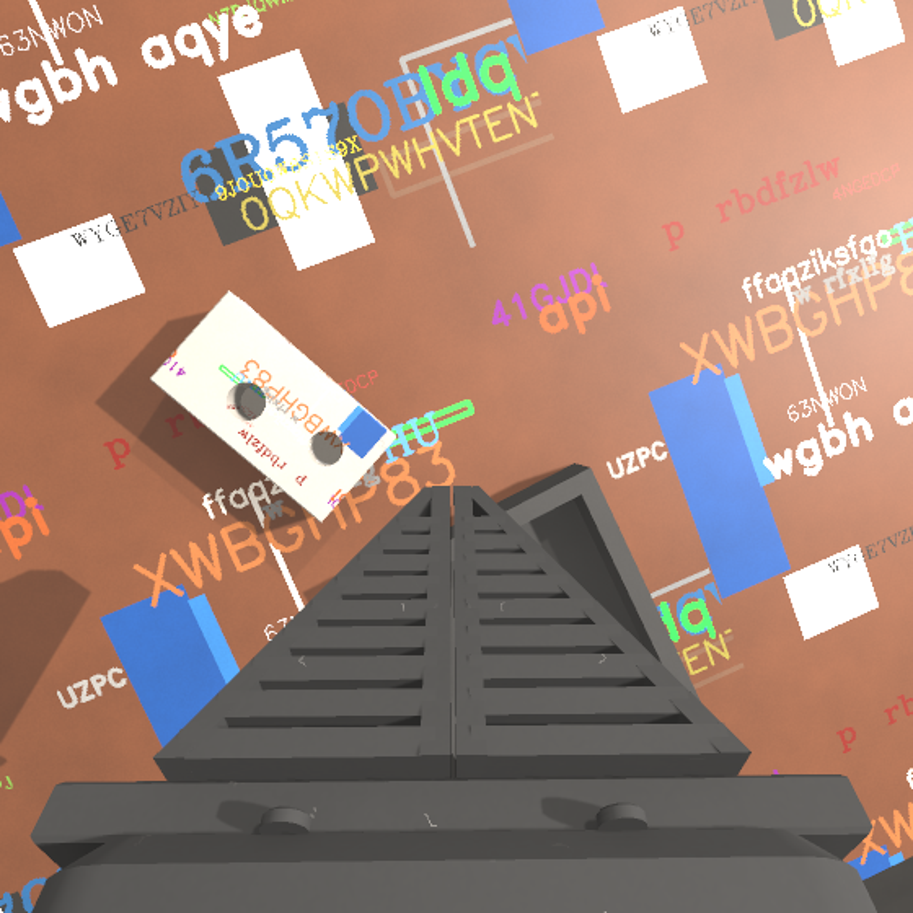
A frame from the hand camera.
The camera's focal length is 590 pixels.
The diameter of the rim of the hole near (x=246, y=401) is 12 mm.
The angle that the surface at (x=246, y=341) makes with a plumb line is 90 degrees.
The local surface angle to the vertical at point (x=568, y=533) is 90 degrees.
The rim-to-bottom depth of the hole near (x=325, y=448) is 11 mm.
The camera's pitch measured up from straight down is 7 degrees.
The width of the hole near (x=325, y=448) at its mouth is 11 mm.
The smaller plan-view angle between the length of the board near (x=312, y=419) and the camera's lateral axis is 42 degrees.
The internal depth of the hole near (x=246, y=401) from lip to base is 17 mm.
